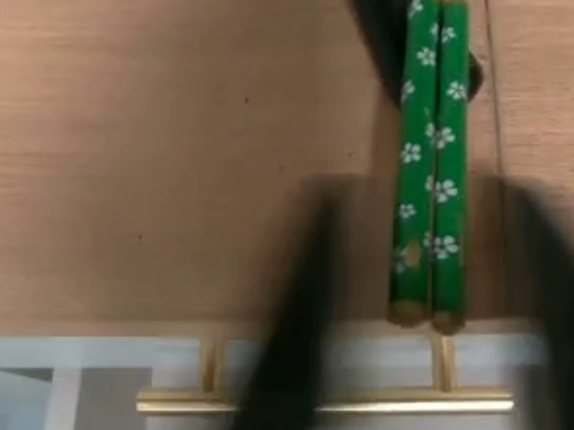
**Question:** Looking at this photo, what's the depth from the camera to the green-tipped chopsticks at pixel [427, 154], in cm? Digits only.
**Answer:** 15.8

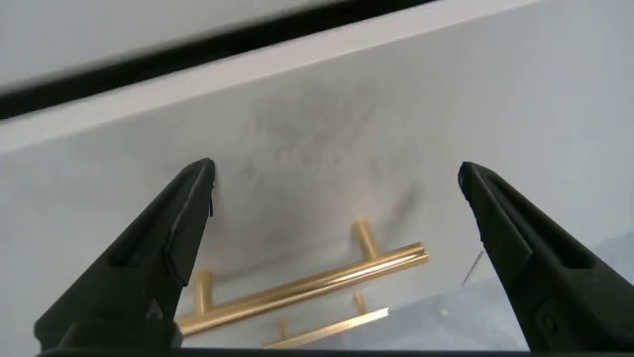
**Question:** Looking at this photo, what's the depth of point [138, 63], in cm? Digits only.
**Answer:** 14.9

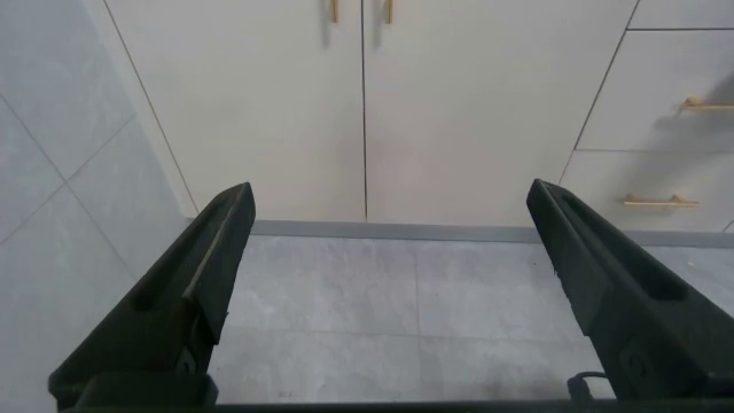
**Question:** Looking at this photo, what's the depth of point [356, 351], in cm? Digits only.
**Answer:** 80.7

